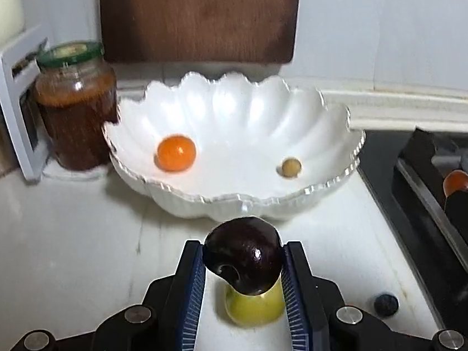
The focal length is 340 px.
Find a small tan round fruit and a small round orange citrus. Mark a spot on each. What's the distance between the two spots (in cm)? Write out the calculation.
Small tan round fruit: at (290, 167), depth ≈ 38.2 cm
Small round orange citrus: at (175, 152), depth ≈ 37.6 cm
Gap across the image ≈ 12.9 cm
Depth gap = 38.2 − 37.6 = 0.6 cm
Total distance = √(gap across the image² + depth gap²) = √(12.9² + 0.6²) = 12.9 cm
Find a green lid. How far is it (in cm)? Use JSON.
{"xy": [70, 55], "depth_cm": 32.5}
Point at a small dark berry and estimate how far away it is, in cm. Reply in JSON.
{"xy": [385, 303], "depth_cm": 24.5}
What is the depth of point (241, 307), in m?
0.22
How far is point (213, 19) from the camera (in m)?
0.43
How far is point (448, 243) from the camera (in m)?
0.31
